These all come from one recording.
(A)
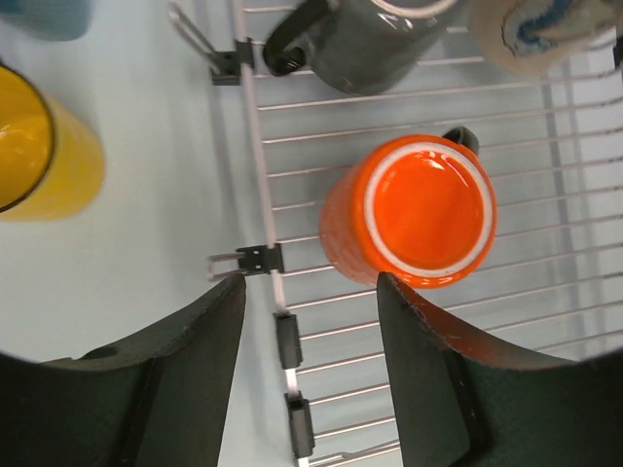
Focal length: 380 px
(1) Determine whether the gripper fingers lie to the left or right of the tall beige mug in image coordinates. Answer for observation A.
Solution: left
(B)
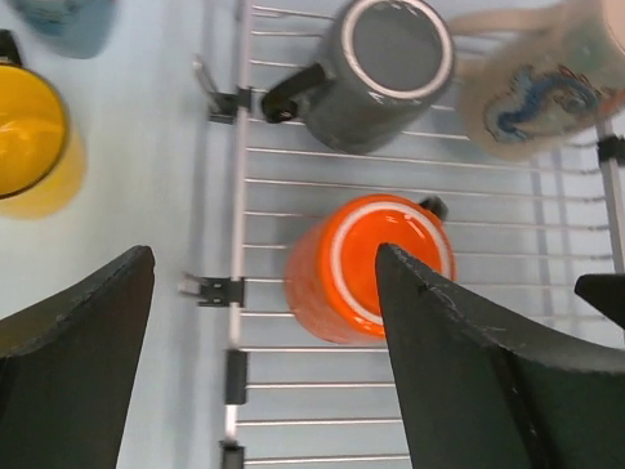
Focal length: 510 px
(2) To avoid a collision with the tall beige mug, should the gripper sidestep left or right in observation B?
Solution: left
